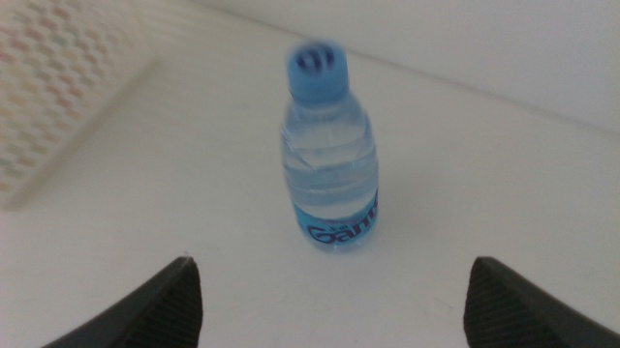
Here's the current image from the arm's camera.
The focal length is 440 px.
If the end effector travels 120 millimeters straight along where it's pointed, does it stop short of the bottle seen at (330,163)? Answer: yes
